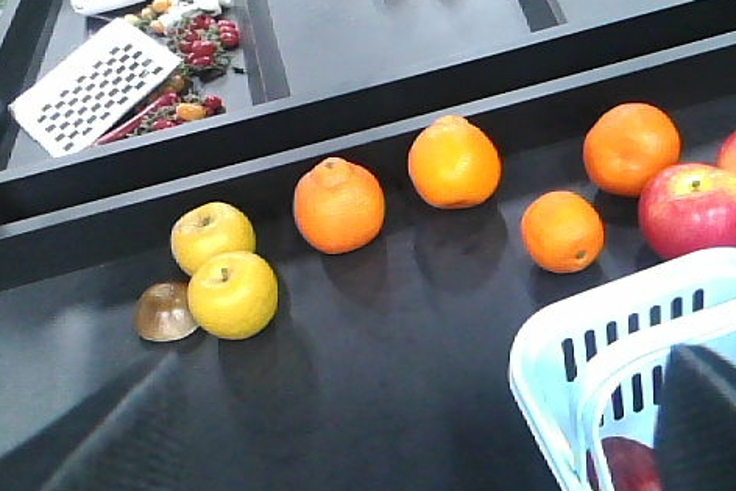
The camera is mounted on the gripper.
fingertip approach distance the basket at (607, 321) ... 33.8 centimeters
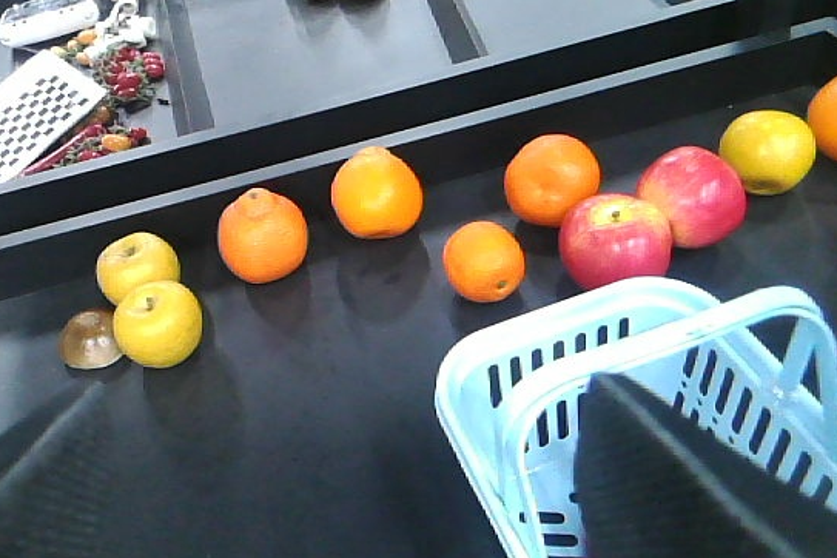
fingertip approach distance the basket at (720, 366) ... 31.1 centimeters
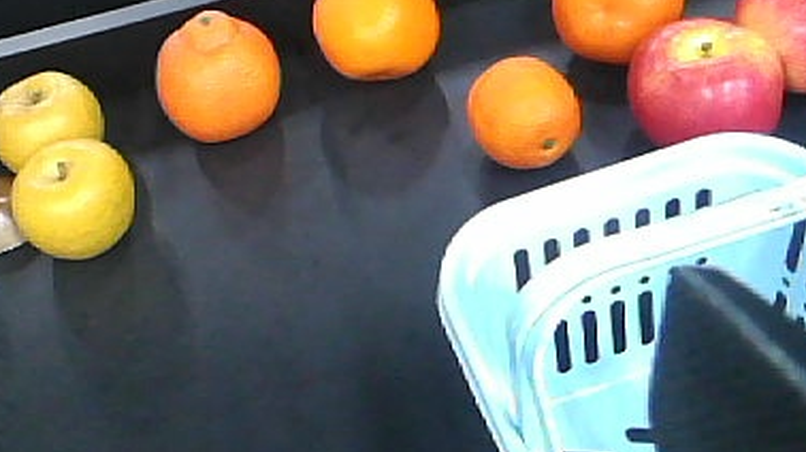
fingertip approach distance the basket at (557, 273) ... 21.1 centimeters
